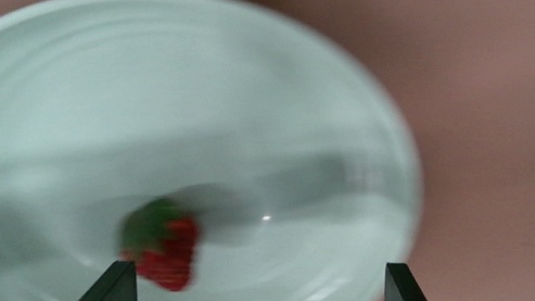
Operator: Does the strawberry measure less than 0.059 m from side to side?
Robot: yes
